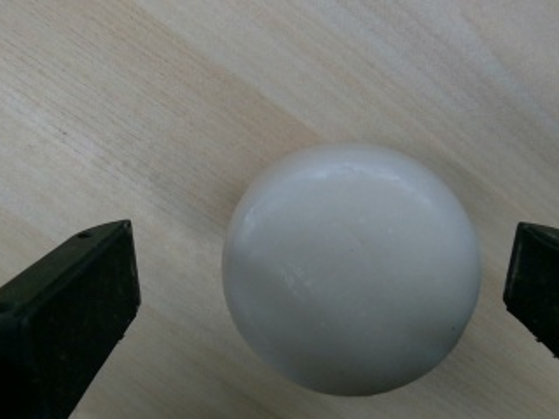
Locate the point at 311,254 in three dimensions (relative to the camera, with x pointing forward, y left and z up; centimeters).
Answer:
(9.2, -0.8, -1.1)

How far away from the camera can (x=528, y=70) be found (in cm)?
11.3

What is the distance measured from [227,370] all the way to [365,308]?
0.232ft

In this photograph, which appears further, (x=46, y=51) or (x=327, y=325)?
(x=46, y=51)

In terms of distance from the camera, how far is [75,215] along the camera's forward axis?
13.2cm

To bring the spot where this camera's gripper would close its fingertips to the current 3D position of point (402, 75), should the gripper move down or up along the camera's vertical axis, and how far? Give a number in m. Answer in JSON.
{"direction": "up", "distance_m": 0.048}

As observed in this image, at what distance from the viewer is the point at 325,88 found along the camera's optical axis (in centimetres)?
11.8

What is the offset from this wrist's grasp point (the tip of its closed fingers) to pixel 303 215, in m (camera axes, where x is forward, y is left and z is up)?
(-0.021, 0.006, 0.005)

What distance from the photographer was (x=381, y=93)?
0.12 m

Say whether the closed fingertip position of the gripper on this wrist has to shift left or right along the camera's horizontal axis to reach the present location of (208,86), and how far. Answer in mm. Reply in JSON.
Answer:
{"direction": "left", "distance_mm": 34}

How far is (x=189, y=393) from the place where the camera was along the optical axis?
0.14 meters

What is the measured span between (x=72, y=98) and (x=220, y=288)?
80mm

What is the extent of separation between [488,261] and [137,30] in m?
0.14

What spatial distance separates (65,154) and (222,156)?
0.05 meters

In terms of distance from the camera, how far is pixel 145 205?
0.424ft

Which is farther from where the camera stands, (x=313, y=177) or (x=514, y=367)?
(x=514, y=367)

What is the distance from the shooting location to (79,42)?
120 millimetres

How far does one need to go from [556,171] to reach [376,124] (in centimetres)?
5.9

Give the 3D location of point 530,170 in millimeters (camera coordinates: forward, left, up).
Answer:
(118, -80, 12)

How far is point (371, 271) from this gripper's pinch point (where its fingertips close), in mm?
25

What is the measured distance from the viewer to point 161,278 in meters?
0.13

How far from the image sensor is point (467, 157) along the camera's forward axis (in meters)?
0.12

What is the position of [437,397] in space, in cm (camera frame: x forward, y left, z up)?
(13.6, -5.8, -6.8)

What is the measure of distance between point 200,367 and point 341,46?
0.12m
